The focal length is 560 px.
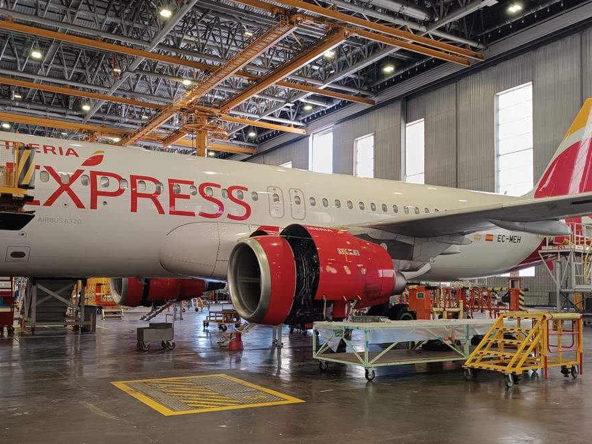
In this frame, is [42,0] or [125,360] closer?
[125,360]

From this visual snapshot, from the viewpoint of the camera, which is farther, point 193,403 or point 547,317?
point 547,317

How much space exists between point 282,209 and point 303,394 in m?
5.49

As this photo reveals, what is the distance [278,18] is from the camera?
20.3 m

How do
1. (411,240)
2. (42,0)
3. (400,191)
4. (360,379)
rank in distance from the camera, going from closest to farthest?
(360,379) → (411,240) → (400,191) → (42,0)

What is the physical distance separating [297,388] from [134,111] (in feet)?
91.5

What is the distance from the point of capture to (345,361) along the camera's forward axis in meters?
8.09

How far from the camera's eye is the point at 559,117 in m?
22.2

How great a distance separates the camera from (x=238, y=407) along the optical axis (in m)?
5.95

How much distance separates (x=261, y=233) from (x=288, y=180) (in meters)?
2.27

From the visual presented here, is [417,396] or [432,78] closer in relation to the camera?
[417,396]

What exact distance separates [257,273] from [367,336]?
2.61 meters

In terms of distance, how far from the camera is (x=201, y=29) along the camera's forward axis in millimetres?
22894

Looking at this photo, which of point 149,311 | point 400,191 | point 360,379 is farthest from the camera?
point 149,311

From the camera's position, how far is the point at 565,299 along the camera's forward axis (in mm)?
20791

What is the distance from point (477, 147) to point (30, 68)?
20790 millimetres

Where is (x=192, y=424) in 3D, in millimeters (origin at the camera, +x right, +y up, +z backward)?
(-985, -1930, -5152)

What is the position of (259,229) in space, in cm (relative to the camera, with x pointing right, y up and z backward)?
(-69, -14, -1050)

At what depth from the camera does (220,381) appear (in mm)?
7508

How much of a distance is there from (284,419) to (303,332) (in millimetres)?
10713

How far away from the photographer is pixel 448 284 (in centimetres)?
2584

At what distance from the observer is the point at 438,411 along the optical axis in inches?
237

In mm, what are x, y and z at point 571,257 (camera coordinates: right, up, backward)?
(8858, -1168, -18284)
